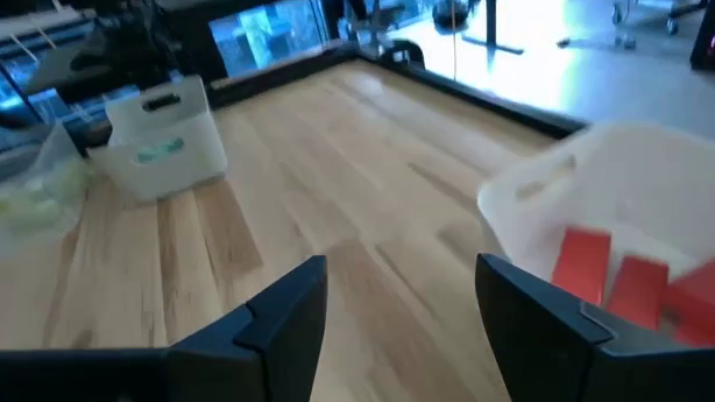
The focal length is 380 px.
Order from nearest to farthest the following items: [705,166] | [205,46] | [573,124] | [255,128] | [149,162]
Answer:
[705,166] < [573,124] < [149,162] < [255,128] < [205,46]

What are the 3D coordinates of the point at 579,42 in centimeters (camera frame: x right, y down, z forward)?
(171.9, -122.7, 285.4)

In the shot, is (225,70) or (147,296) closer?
(147,296)

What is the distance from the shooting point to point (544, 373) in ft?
0.228

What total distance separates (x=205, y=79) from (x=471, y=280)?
37.97 inches

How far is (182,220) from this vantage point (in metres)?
0.426

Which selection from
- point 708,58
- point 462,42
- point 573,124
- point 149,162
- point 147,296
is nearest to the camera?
point 147,296

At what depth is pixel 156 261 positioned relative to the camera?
0.376 metres

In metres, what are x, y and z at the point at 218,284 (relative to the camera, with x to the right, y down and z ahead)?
(-0.121, 0.073, 0.331)

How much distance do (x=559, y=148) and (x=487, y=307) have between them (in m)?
0.189

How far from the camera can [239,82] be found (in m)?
0.755

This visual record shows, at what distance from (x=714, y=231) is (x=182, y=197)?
49.9cm

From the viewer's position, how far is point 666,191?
0.243m

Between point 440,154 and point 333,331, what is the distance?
0.239 m

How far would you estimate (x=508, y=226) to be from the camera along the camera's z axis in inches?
9.89

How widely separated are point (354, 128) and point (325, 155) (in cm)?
7.0

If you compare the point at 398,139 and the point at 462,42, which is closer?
the point at 398,139

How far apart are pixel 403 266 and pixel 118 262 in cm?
29.2

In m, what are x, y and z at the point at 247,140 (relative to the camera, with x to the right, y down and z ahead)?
(-0.162, -0.089, 0.564)

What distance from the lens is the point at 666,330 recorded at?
0.662ft

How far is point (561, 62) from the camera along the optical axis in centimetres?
264.8

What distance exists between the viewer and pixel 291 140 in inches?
20.97

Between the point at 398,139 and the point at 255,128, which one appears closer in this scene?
the point at 398,139
